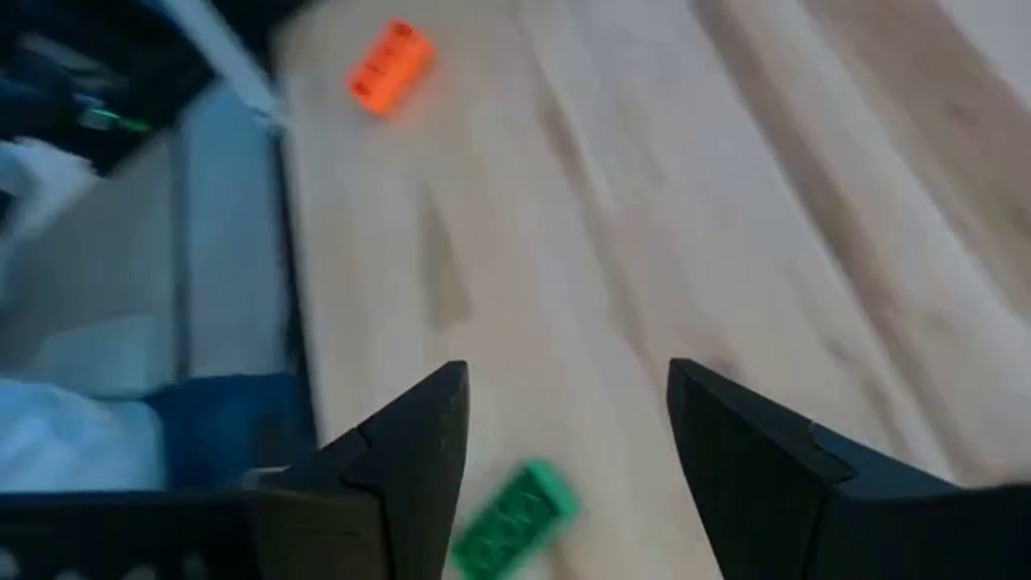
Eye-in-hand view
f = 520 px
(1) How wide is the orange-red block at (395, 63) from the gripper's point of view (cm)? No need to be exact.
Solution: 4
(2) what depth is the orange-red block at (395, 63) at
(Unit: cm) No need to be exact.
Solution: 37
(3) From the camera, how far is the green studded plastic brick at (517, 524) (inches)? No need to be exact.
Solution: 10
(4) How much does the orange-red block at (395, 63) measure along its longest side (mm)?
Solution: 64
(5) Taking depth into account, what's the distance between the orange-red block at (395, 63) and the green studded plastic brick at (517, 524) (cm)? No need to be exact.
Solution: 31
